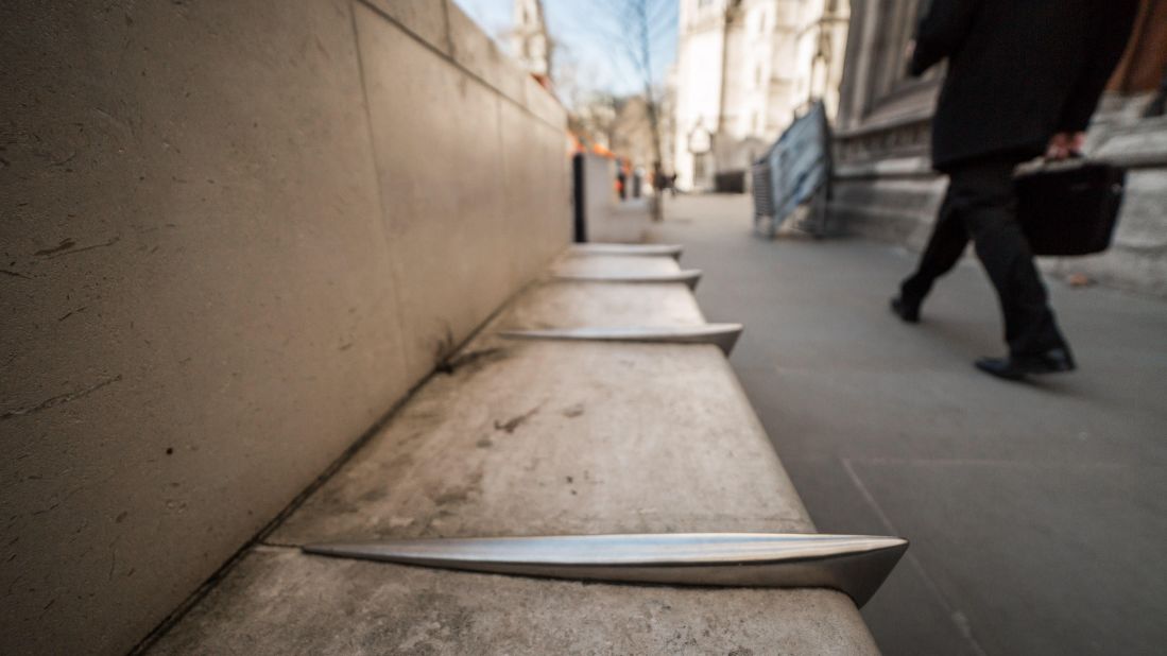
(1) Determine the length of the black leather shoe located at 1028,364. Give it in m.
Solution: Roughly 0.29 metres at its longest.
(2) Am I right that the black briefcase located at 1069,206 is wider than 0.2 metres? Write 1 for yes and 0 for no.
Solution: 1
